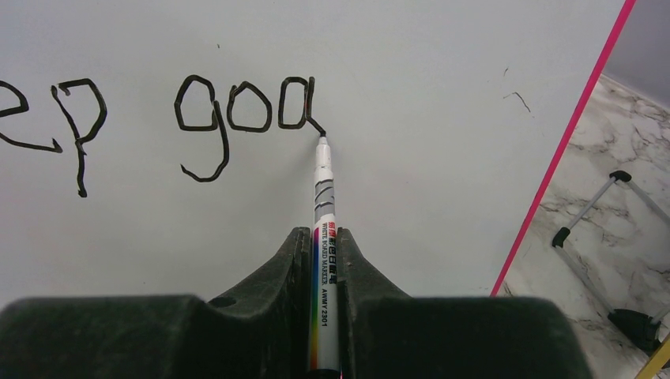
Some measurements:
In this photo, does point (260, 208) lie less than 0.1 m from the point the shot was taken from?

No.

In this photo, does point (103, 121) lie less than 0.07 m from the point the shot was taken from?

No.

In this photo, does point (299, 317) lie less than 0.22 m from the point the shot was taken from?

Yes.

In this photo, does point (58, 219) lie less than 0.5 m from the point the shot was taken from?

Yes.

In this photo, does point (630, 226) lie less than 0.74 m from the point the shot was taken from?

Yes.

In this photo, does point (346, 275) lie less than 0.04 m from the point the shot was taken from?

No.

